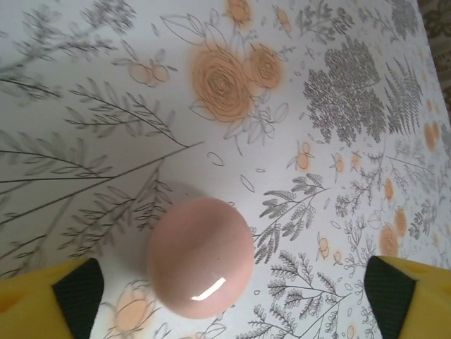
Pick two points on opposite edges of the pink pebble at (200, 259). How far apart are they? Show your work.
Real span ≈ 4.8 cm
Edges: (200, 198), (200, 318)
Span in pixels = 318 - 198 = 120 px
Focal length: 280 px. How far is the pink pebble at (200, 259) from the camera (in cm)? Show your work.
Depth = focal length * real span / span in pixels = 280 * 4.8 / 120 = 11.2 cm
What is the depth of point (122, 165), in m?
0.114
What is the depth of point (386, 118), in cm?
29.6
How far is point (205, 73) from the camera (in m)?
0.148
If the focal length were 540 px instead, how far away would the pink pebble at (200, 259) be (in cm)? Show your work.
Depth = focal length * real span / span in pixels = 540 * 4.8 / 120 = 21.6 cm
